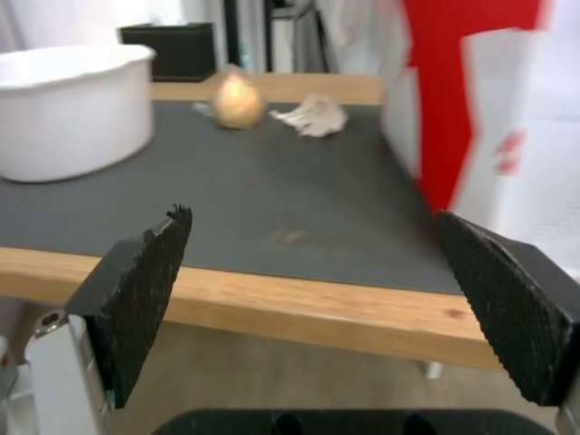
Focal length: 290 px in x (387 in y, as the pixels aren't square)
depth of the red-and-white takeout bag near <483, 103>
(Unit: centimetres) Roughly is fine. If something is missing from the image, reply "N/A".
about 19 centimetres

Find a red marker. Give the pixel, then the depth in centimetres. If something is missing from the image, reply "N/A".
N/A

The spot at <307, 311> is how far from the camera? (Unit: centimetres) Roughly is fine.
about 22 centimetres

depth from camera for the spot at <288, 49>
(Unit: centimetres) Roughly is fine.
about 184 centimetres

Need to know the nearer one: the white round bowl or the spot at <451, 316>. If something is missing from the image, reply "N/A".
the spot at <451, 316>

